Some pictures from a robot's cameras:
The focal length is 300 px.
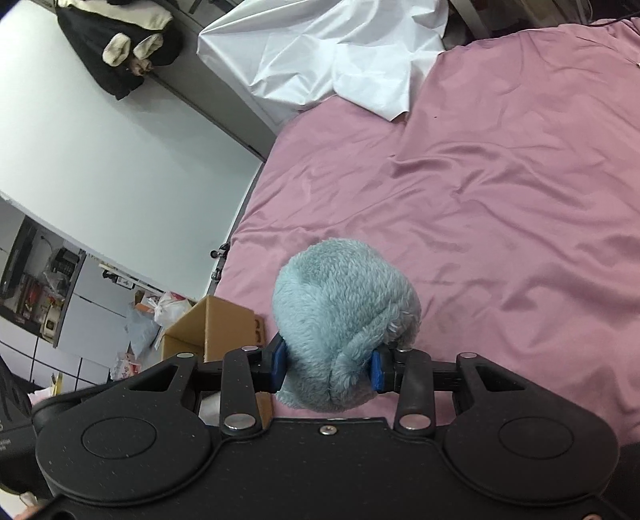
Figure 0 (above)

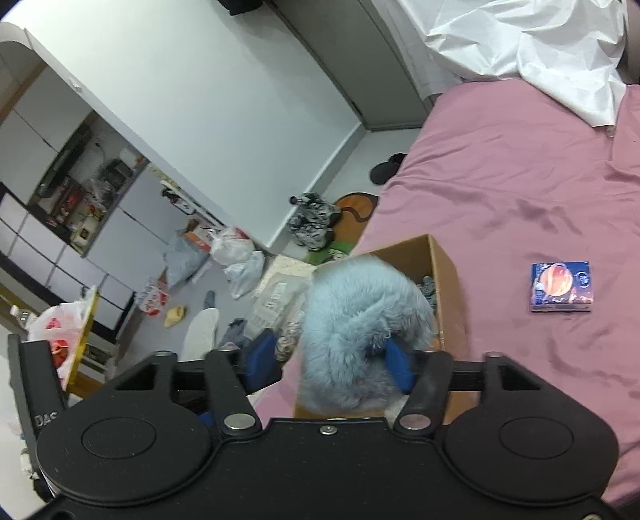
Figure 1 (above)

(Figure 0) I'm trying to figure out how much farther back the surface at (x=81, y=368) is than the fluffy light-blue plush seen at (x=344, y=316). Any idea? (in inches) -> Looks like 69 inches.
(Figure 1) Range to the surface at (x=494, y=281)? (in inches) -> Roughly 12 inches from the viewpoint.
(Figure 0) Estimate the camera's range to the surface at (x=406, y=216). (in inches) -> Depth: 12 inches.
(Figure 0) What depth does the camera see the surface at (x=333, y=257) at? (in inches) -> Its depth is about 5 inches.
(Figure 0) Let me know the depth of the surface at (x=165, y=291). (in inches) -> It's roughly 52 inches from the lens.
